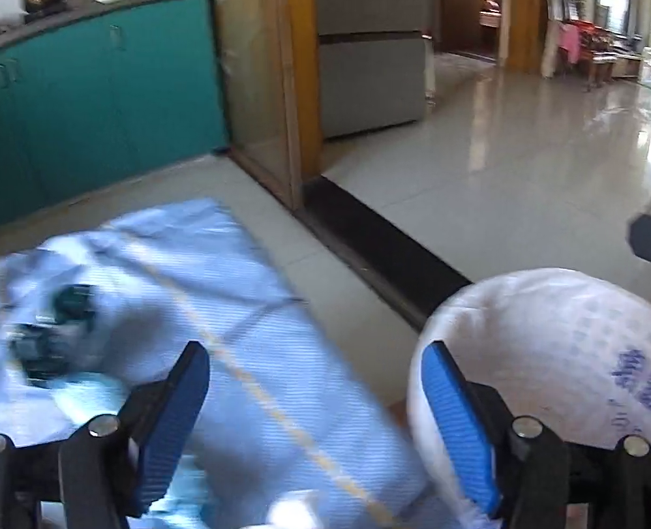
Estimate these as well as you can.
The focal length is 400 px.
1. Determine whether the point at x=524, y=263 or the bin bag at x=578, y=344 is closer to the camera.
the bin bag at x=578, y=344
2. Determine whether the point at x=104, y=102 or the point at x=533, y=55 is closer to the camera.
the point at x=104, y=102
3. Determine whether the point at x=100, y=104 or the point at x=349, y=299 is closer to the camera.
the point at x=349, y=299
4. Determine whether the point at x=501, y=115 or the point at x=609, y=268 is closer to the camera.
the point at x=609, y=268
5. If you measured straight from the bin bag at x=578, y=344 to the point at x=524, y=263 with a ruler, what would you get? Roughly is fine.
around 0.9 m
6. how far between the point at x=609, y=268 and the point at x=100, y=104
Roughly is fine.
around 2.0 m
